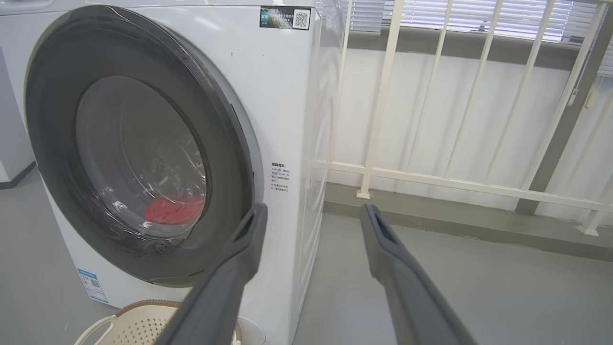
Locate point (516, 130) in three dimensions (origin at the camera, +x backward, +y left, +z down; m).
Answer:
(-1.164, -1.072, -0.313)

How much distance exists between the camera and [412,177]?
1.290 metres

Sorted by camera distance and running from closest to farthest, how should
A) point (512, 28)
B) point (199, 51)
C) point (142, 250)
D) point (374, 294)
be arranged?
point (199, 51) → point (142, 250) → point (374, 294) → point (512, 28)

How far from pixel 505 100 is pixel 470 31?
373 millimetres

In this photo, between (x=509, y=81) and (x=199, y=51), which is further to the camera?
(x=509, y=81)

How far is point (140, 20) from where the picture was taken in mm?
286

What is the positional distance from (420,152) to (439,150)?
0.321 ft

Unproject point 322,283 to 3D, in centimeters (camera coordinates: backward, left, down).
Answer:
(-83.3, -5.4, 33.0)

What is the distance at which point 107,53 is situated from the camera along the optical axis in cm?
33.5

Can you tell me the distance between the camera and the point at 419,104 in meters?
1.224

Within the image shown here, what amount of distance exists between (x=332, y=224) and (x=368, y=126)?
579 mm

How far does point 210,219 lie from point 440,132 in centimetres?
126.2

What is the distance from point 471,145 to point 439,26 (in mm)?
605

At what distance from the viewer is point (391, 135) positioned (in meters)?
1.308

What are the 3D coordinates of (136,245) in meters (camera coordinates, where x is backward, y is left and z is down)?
(-0.488, 0.361, 0.115)

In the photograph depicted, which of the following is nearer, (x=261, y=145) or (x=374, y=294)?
(x=261, y=145)

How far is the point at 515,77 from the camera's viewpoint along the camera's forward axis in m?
1.071

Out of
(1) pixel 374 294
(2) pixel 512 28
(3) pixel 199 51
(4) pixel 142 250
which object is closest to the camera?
(3) pixel 199 51

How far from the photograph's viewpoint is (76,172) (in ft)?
1.530

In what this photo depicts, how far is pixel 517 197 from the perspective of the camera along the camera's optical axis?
121.7 cm

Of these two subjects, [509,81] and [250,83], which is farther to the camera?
[509,81]

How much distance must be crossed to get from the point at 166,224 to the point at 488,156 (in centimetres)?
147.1

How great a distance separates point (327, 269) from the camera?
2.970 feet
